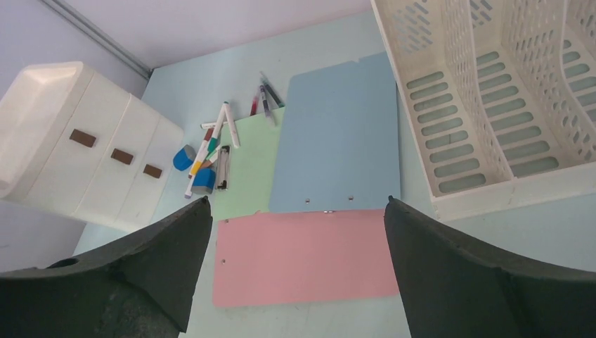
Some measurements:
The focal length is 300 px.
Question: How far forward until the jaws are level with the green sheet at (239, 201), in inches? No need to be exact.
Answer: 9 inches.

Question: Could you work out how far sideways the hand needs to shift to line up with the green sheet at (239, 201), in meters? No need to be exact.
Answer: Left 0.11 meters.

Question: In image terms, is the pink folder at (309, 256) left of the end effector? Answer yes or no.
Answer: No.

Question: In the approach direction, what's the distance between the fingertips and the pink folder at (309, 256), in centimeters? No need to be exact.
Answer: 11 centimeters.

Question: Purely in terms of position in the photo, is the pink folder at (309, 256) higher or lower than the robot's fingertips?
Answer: Lower.

